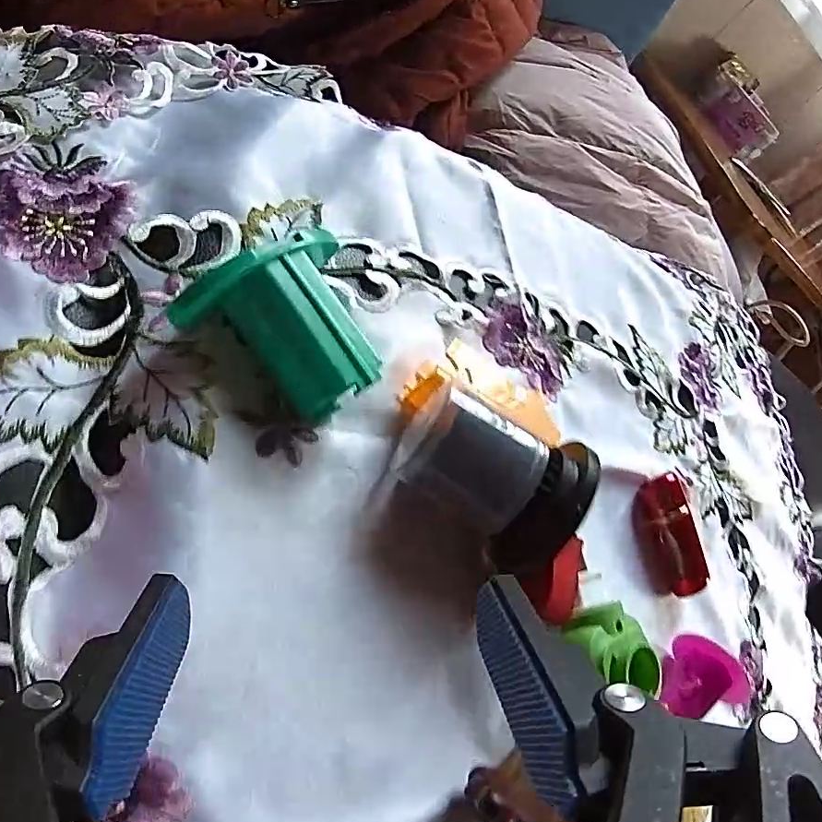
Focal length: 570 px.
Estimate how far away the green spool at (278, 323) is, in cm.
19.1
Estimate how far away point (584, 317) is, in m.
0.327
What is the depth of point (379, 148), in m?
0.298
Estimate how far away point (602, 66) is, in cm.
58.1
